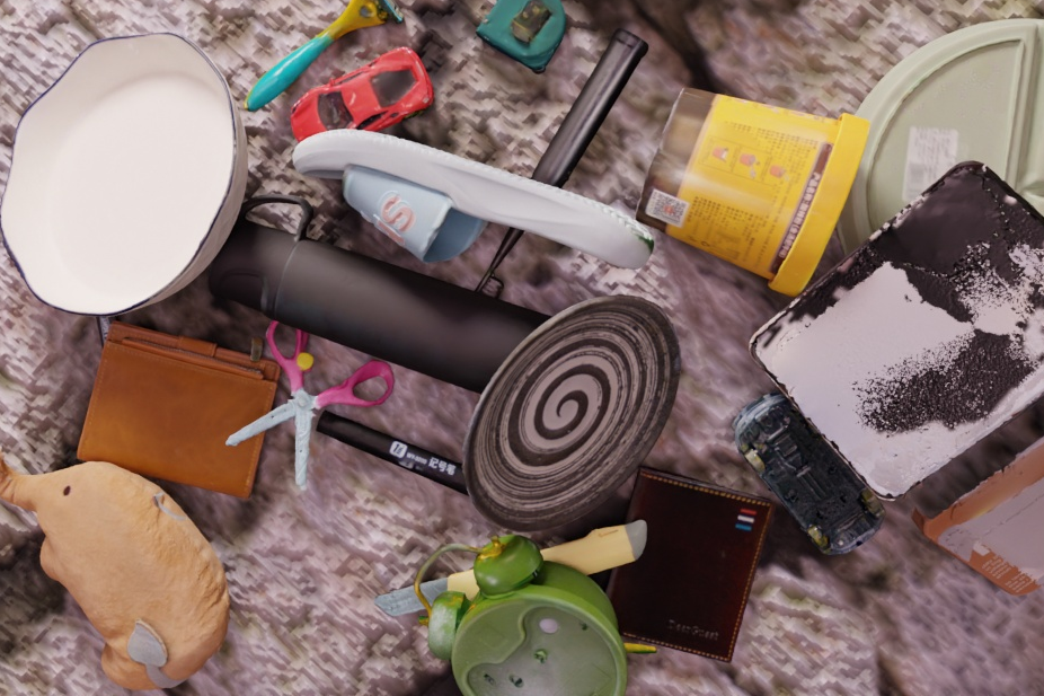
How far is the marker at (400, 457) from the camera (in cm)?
75.0
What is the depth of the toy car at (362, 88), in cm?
74.2
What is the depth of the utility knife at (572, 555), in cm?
73.7
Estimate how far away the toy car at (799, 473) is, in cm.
70.4
